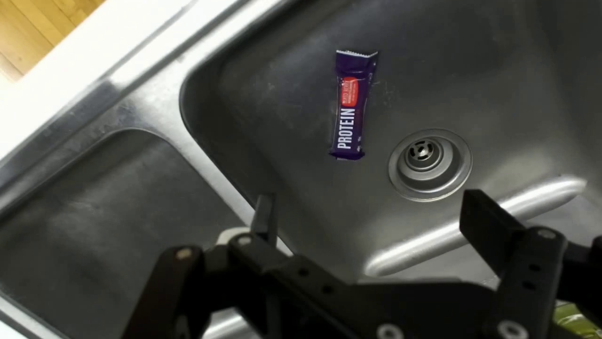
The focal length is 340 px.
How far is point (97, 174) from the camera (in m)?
0.512
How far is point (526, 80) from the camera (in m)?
0.405
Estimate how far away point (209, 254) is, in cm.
11.8
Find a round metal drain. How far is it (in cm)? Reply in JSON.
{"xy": [431, 158], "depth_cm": 46.7}
